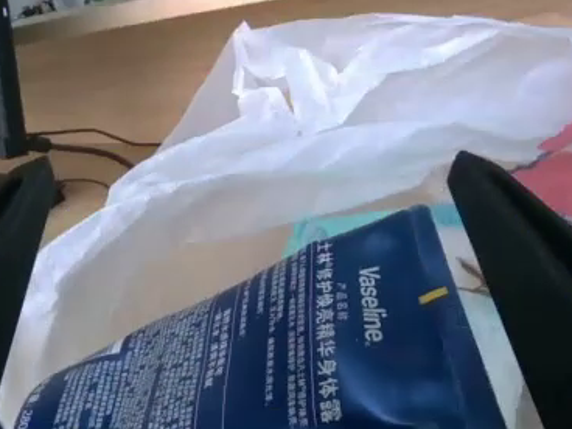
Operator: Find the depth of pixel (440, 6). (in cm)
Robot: 39.5
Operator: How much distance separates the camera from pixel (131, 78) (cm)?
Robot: 54.8
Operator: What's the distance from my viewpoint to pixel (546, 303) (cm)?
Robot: 9.2
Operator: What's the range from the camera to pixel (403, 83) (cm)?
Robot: 21.3
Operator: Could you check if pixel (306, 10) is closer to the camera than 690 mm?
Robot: yes
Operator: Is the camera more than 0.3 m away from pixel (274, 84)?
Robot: no
